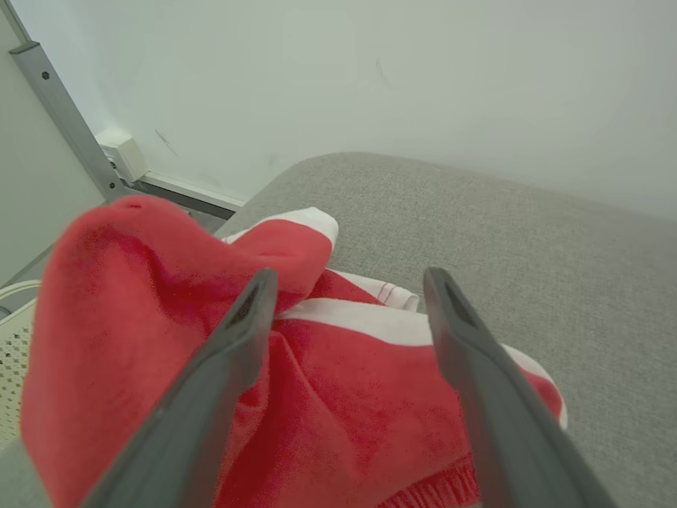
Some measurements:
Find the distance between the crumpled red garment near [345, 410] and the camera.
[a] 0.118 m [b] 0.061 m
Answer: [a] 0.118 m
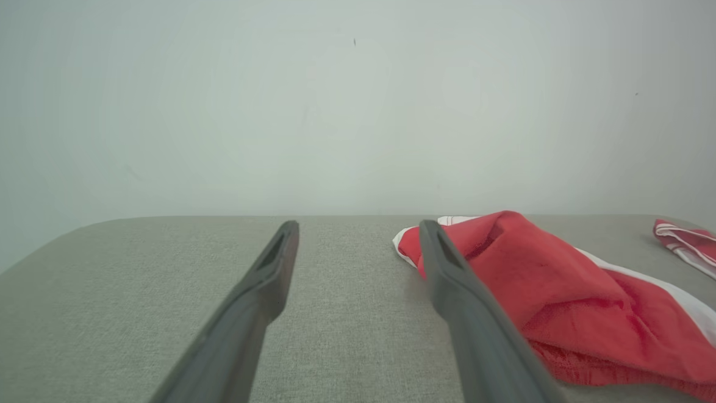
Find the distance between the point at [153, 24] and the camera.
[a] 0.453 m [b] 0.891 m
Answer: [a] 0.453 m
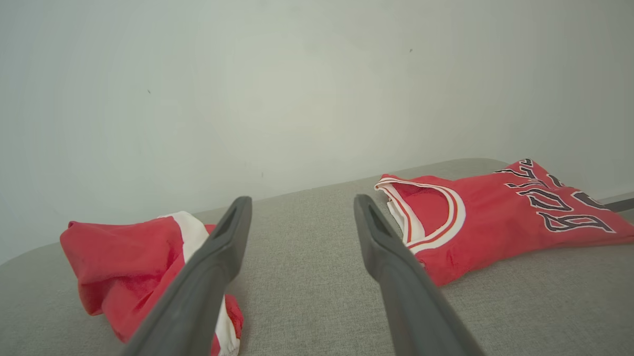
Find the distance between the jersey near [500, 213] and the camera.
[a] 0.246 m [b] 0.488 m
Answer: [a] 0.246 m
